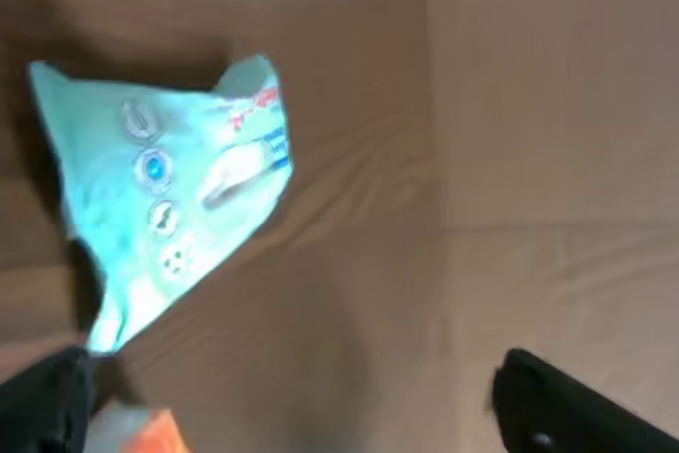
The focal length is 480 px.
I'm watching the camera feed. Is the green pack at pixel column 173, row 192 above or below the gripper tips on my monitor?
Above

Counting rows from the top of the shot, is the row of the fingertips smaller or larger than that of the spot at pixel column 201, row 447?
Smaller

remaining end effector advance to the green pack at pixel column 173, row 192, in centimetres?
6.6

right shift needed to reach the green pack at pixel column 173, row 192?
No

